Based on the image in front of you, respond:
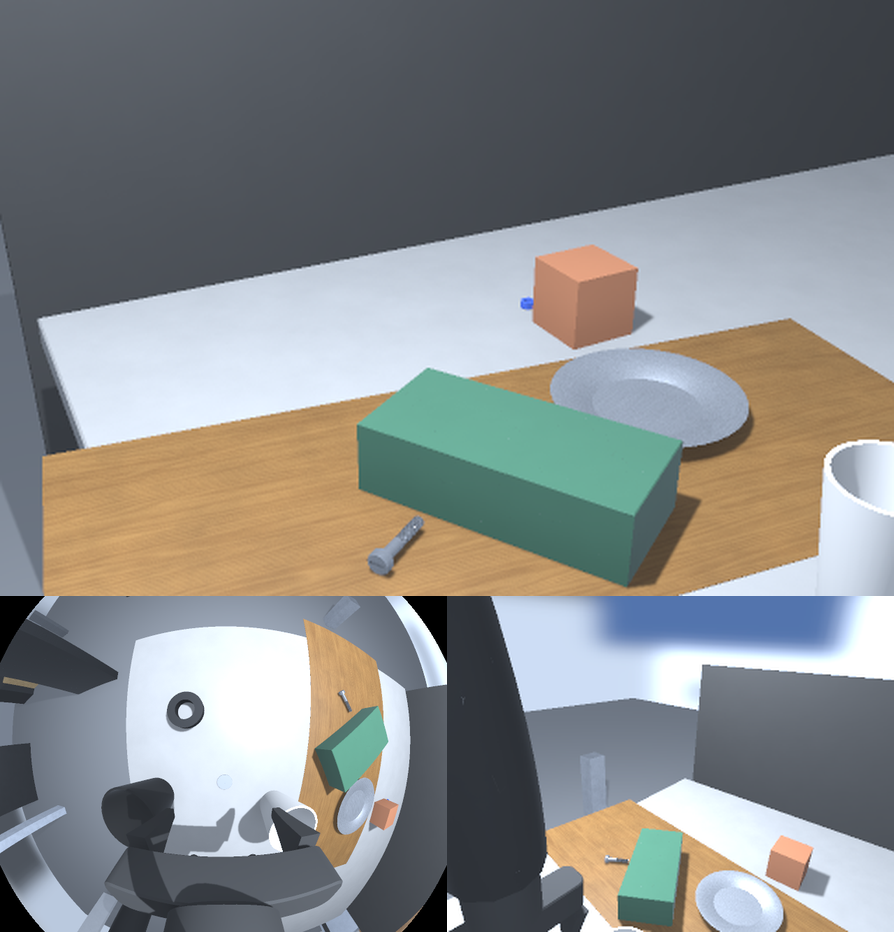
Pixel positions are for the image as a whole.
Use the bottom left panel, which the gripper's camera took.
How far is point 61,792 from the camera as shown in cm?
91.9

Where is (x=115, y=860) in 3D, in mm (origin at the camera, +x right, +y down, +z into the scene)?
(-1059, 942, 1021)

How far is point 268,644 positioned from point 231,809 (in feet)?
1.069

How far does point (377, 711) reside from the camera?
0.190 metres

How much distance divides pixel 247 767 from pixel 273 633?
0.284m

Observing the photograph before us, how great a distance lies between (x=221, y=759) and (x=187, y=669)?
0.173m

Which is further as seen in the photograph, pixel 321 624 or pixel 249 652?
pixel 321 624

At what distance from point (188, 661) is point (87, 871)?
99.44 inches

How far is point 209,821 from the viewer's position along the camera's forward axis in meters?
0.269

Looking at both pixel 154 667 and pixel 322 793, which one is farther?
pixel 322 793

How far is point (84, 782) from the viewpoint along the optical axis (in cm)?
90.9

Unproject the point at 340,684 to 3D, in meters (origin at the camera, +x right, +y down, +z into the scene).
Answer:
(0.257, -0.174, 0.234)

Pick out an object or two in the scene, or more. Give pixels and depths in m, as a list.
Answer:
- cup (287, 805): 0.175 m
- box (353, 748): 0.200 m
- bolt (345, 700): 0.230 m
- coin (224, 781): 0.257 m
- cube (383, 813): 0.234 m
- plate (355, 806): 0.270 m

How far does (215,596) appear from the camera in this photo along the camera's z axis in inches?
27.91

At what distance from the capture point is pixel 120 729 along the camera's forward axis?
861 mm

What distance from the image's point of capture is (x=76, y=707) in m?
0.816

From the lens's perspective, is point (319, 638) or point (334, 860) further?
point (334, 860)

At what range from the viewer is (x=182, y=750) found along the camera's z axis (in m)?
0.250
